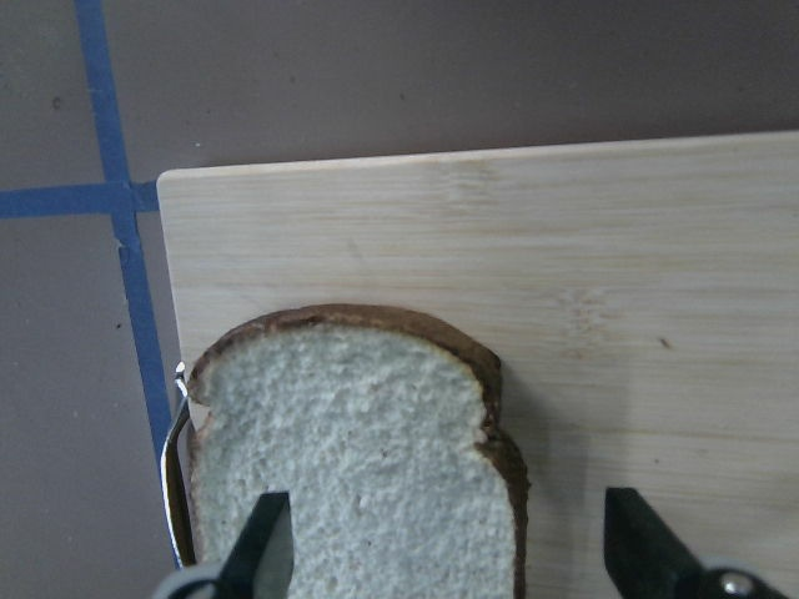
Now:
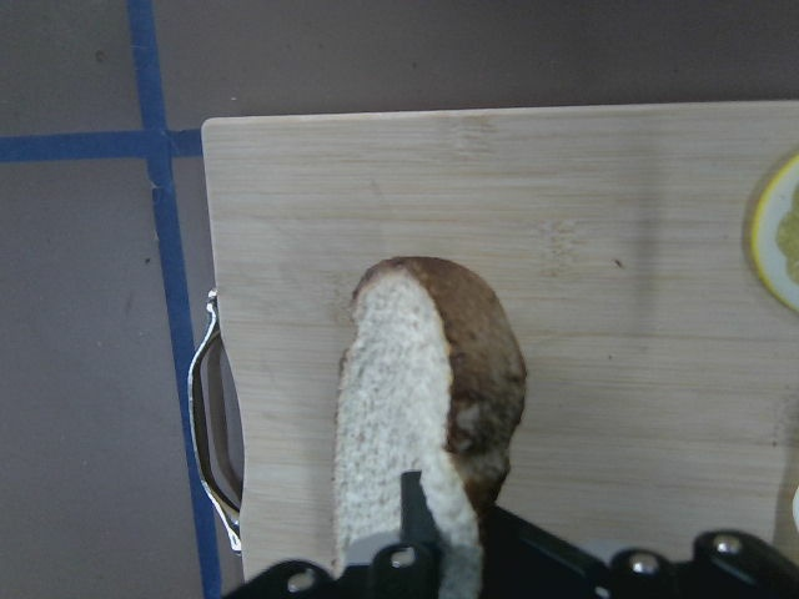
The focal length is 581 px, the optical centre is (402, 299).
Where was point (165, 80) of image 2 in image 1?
[124, 127]
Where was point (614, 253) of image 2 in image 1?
[659, 331]
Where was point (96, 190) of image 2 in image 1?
[62, 249]
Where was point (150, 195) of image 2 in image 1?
[116, 254]
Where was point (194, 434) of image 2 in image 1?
[175, 518]
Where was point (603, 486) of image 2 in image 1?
out of view
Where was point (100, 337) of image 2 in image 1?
[76, 408]
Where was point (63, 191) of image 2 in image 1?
[30, 251]
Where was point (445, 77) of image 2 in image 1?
[437, 111]
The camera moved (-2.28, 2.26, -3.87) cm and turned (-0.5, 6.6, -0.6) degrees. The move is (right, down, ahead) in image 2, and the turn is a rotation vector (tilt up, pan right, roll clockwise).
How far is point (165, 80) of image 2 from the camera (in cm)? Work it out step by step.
Match in image 1: (124, 127)
Lens distortion: small
Without the rotation = (124, 127) rotated by (0.5, -6.6, 0.6) degrees = (38, 107)
Parallax in x = 38 - 165 = -127 px
Pixels from centre = 38 - 402 = -364 px
Depth = (focal length * move right - pixels from centre * move ahead) / parallax = (581 * (-2.28) - (-364) * (-3.87)) / (-127) = (-1324.68 - 1408.68) / (-127) = -2733.36 / (-127) = 21.5 cm
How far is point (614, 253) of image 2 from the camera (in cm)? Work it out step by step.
Match in image 1: (659, 331)
Lens distortion: small
Without the rotation = (659, 331) rotated by (0.5, -6.6, 0.6) degrees = (582, 327)
Parallax in y = 327 - 253 = 74 px
Pixels from centre = 327 - 299 = 28 px
Depth = (focal length * move down - pixels from centre * move ahead) / parallax = (581 * 2.26 - 28 * (-3.87)) / 74 = (1313.06 - (-108.36)) / 74 = 1421.42 / 74 = 19.2 cm
